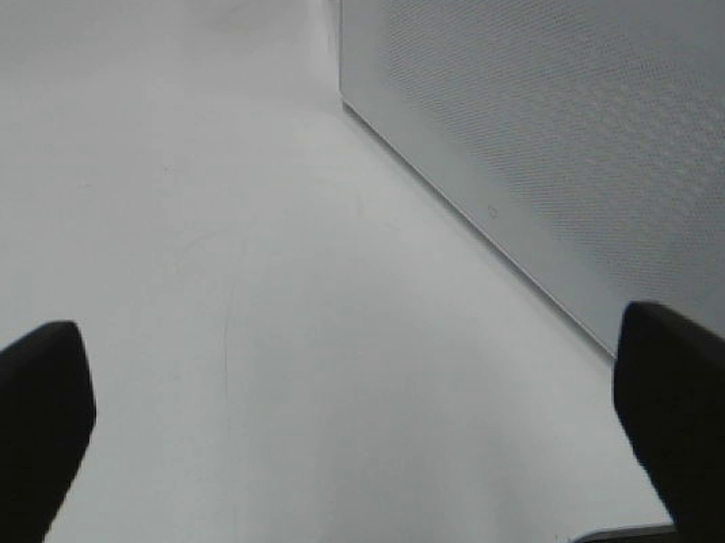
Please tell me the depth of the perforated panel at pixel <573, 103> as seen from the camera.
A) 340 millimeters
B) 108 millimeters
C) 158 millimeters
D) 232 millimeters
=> A
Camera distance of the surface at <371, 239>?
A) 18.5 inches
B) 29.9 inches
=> A
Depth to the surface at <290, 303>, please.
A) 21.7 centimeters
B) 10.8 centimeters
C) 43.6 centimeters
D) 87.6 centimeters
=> C
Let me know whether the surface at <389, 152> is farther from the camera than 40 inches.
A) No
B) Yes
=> A
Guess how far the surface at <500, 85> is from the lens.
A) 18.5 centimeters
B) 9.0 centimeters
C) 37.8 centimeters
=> C
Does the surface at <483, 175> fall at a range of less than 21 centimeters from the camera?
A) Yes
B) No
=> B
